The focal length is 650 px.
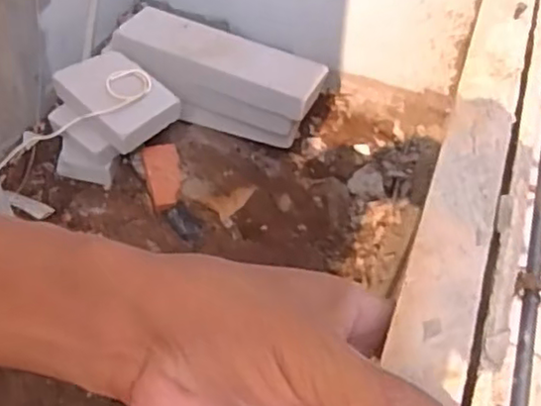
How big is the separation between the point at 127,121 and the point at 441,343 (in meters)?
1.47

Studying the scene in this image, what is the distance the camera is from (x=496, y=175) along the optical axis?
1.005 ft

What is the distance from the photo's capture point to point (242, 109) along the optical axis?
173.5 centimetres

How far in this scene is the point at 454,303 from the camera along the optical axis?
267mm

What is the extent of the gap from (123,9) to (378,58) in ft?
2.66

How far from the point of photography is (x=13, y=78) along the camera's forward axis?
64.00 inches

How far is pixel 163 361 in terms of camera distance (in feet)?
0.78

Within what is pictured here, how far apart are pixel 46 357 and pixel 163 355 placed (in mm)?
59

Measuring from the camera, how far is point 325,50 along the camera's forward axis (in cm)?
191.1

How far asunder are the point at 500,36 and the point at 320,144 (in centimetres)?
150.2

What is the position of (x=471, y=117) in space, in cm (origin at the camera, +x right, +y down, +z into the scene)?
(9.9, -4.4, 33.1)

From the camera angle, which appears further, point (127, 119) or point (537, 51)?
point (127, 119)

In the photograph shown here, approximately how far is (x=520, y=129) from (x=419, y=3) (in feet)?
4.84

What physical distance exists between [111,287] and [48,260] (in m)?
0.03

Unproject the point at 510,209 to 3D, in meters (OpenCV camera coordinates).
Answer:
(0.102, 0.001, 0.294)

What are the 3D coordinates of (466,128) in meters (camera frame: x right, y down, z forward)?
(0.095, -0.038, 0.327)

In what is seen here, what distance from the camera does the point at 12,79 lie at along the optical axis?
1629 mm

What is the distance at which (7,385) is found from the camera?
52.36 inches

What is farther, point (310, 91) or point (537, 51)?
point (310, 91)

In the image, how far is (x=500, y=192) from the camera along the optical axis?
300 millimetres
